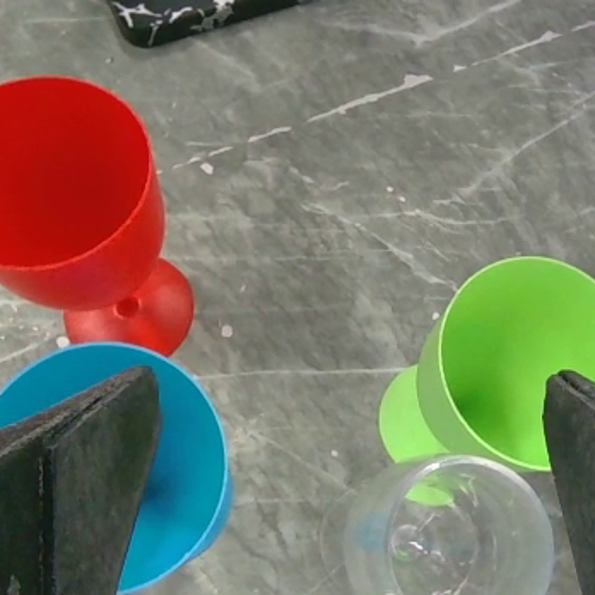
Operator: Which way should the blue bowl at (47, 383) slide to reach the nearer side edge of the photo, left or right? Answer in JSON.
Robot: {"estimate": "left"}
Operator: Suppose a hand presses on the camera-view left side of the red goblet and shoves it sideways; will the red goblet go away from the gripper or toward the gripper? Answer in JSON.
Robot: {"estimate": "toward the gripper"}
